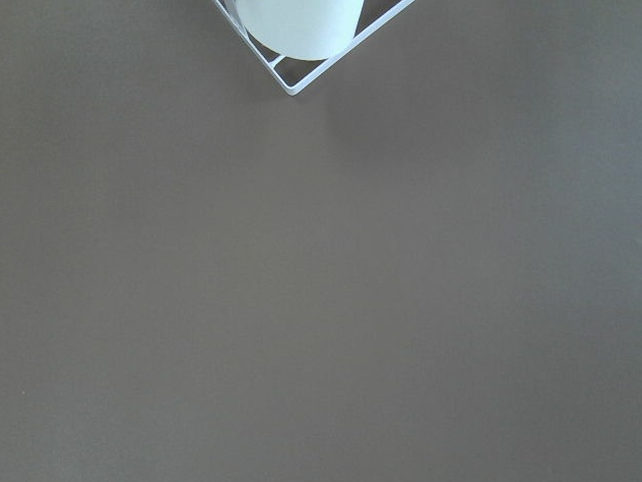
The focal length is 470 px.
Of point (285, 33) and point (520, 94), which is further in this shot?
point (520, 94)

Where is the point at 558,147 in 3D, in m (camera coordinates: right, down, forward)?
(0.186, -0.073, 0.372)

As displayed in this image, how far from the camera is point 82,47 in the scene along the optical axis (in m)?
0.385

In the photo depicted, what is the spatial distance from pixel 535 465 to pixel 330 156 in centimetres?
28.7

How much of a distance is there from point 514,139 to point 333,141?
5.60 inches

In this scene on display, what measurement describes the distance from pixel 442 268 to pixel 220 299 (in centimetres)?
17.6

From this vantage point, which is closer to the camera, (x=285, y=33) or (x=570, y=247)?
(x=285, y=33)

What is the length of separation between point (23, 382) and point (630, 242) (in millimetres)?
490

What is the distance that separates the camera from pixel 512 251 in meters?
0.369

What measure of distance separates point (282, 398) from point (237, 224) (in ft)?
0.462

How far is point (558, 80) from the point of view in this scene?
37.4cm

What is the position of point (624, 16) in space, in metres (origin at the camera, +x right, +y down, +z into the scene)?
(0.242, -0.179, 0.375)

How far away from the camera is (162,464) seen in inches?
14.48

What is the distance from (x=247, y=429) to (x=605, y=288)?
0.299m

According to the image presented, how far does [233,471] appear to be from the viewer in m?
0.366

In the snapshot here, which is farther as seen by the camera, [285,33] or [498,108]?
[498,108]

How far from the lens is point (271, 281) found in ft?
1.222

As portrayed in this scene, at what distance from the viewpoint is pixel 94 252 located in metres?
0.377

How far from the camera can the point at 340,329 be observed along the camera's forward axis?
1.211 feet

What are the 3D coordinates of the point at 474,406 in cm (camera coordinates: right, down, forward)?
(11.9, 12.8, 36.4)

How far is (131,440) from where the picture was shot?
369 millimetres
